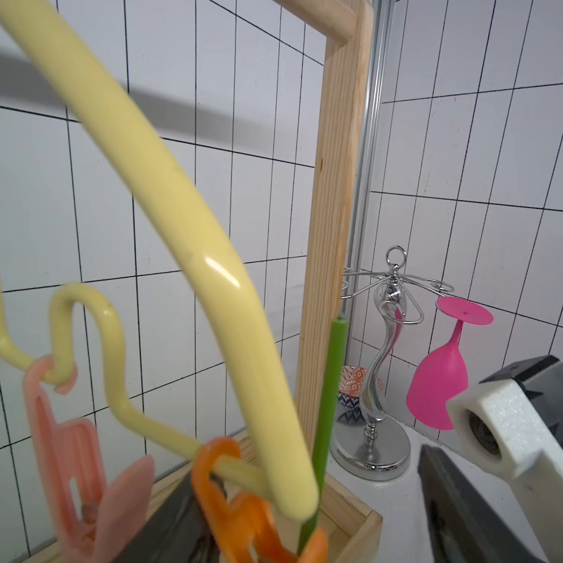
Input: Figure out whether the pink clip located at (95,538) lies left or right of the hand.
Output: Left.
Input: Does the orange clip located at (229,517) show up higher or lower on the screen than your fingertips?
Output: Lower.
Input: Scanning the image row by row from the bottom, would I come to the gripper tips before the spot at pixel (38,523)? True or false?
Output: False.
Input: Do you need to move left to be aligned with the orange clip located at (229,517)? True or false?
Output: True.
